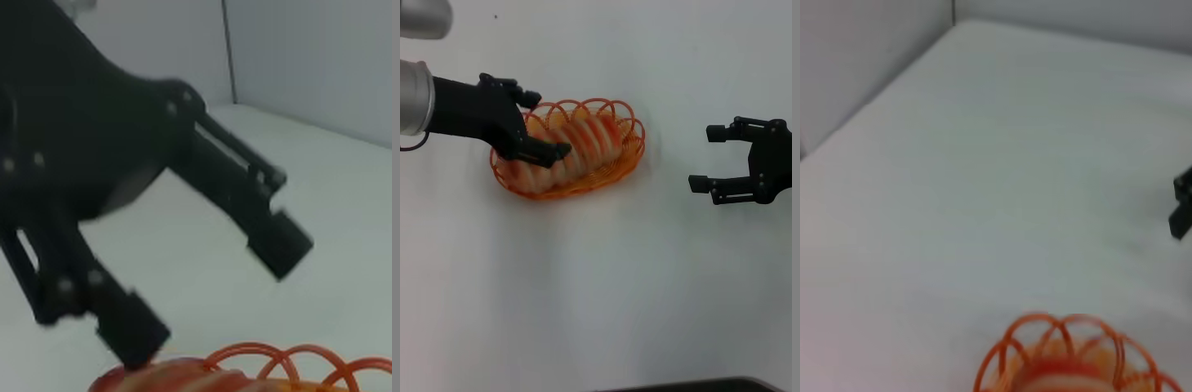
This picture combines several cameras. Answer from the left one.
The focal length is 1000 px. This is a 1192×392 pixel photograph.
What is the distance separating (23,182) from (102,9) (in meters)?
0.618

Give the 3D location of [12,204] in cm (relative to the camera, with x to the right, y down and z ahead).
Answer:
(-5.6, 0.3, 30.7)

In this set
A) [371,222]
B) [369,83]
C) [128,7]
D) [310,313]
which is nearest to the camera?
[310,313]

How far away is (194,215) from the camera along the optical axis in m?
0.693

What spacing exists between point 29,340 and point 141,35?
0.443 meters

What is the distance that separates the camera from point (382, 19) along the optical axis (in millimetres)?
752

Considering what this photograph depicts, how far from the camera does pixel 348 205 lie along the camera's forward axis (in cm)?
67.2

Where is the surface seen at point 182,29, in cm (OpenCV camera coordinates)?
(-1.2, -15.3, 93.7)

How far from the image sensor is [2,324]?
0.559 meters

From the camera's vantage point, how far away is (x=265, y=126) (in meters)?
0.895

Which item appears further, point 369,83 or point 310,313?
point 369,83

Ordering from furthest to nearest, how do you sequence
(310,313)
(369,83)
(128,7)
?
(128,7) → (369,83) → (310,313)

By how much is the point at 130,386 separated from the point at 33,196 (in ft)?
0.234

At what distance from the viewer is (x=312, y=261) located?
587mm

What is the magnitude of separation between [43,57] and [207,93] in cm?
65.2

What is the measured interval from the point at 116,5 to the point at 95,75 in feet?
1.960

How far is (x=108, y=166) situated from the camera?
0.308 meters

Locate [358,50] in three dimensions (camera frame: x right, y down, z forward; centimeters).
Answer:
(12.6, -11.2, 78.7)

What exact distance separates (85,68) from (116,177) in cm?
3.8

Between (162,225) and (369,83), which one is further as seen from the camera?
(369,83)

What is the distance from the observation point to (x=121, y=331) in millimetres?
309

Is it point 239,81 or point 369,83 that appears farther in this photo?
point 239,81

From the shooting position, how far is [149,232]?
2.207ft
